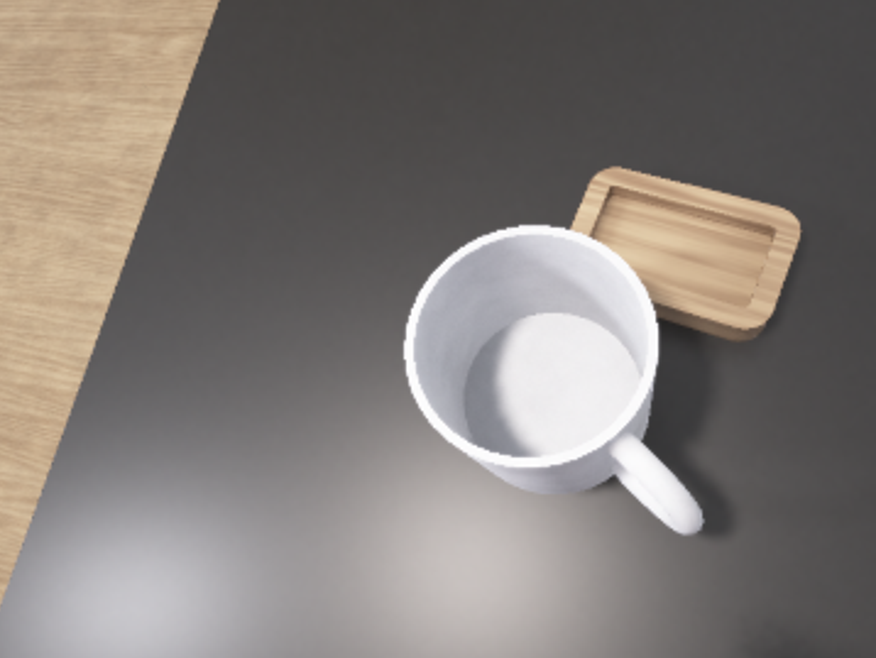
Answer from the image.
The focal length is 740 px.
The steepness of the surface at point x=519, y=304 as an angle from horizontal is 90 deg.
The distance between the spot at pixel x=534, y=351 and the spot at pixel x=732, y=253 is 9.5 cm.
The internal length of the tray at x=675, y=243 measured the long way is 7.1 cm.
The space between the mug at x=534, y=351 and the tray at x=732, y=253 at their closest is 0.9 cm.
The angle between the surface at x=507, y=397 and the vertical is 90 deg.
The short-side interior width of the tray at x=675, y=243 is 3.8 cm.
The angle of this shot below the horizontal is 68 deg.
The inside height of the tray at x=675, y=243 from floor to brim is 1.0 cm.
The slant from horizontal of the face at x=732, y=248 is 0 deg.
